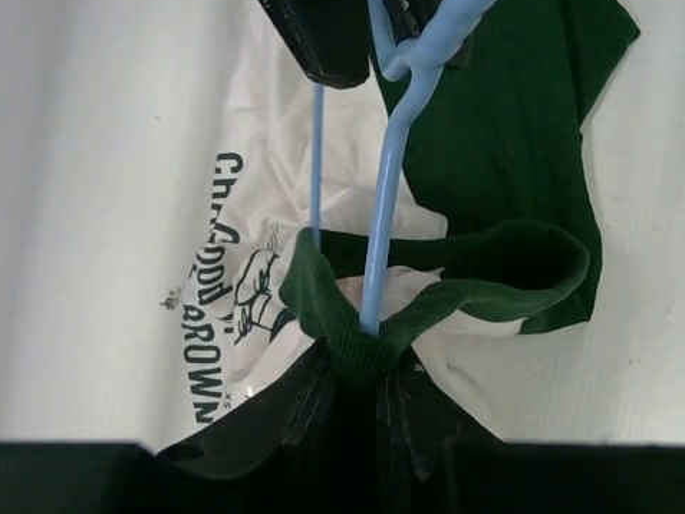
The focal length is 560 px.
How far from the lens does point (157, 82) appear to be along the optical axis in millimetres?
449

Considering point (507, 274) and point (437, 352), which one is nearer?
point (507, 274)

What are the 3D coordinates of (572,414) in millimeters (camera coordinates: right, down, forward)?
(136, 93, 319)

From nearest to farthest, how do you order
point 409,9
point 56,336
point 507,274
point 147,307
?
point 409,9, point 507,274, point 147,307, point 56,336

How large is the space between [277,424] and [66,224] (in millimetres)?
440

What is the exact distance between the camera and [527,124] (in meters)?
0.324

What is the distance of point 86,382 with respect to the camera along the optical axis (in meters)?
0.446

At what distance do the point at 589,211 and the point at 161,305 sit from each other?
1.005 feet

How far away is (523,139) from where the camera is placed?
326 millimetres

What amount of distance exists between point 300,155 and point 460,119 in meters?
0.099

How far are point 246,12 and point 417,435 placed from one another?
411mm

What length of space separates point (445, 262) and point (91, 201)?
0.998 feet

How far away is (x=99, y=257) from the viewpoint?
453 millimetres

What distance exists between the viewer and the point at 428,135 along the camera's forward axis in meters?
0.343

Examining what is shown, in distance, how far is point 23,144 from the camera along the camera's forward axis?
0.492 metres

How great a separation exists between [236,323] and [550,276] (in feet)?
0.669

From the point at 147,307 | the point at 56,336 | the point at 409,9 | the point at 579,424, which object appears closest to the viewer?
the point at 409,9

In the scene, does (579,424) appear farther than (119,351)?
No

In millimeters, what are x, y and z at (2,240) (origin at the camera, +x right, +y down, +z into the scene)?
(-286, -13, 492)

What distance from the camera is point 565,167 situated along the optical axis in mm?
324

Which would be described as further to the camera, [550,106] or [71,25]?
[71,25]

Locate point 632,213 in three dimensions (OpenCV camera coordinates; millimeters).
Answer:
(170, -26, 319)

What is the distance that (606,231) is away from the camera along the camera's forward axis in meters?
0.323
